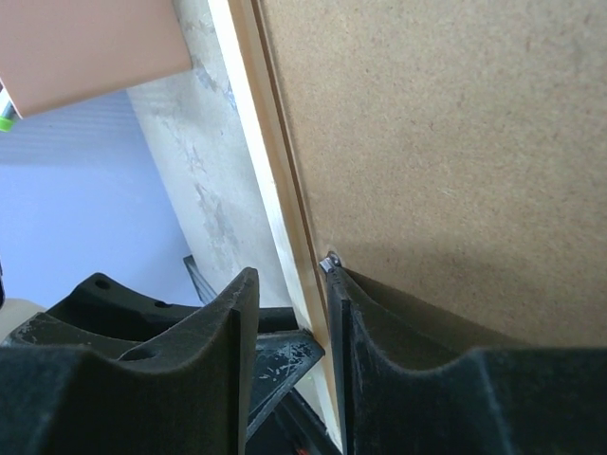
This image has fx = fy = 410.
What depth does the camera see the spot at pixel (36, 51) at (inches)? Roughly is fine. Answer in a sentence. The range from the camera to the spot at pixel (36, 51) is 7 inches.
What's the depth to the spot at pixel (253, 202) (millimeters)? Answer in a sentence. The z-distance from the camera to the spot at pixel (253, 202) is 233 millimeters.
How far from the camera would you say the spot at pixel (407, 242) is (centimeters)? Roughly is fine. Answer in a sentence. Measured from the camera, the spot at pixel (407, 242) is 11 centimeters away.
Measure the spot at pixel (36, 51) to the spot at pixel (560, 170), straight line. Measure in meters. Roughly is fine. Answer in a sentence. distance from the spot at pixel (36, 51) to the spot at pixel (560, 170) is roughly 0.21 meters
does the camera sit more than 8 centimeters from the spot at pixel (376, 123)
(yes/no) yes
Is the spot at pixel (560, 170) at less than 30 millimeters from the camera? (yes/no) no
